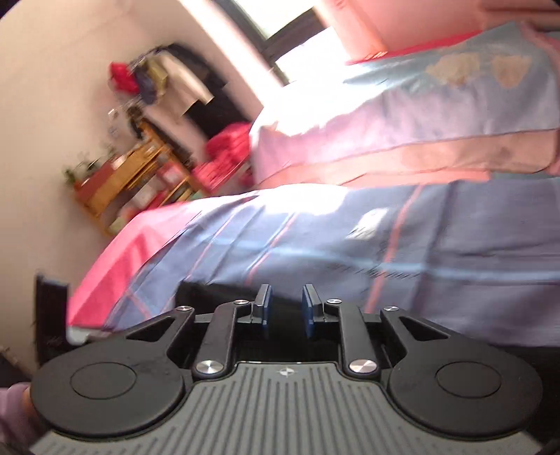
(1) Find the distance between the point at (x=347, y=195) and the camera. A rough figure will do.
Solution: Approximately 0.30 m.
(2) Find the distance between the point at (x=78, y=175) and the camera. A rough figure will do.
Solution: Approximately 1.44 m.
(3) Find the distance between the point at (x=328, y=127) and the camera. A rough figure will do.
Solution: Approximately 0.69 m.
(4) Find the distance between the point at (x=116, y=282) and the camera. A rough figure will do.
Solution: Approximately 0.48 m.
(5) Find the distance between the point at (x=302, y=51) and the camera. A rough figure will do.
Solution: Approximately 1.44 m.
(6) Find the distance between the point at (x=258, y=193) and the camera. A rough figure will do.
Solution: Approximately 0.44 m.
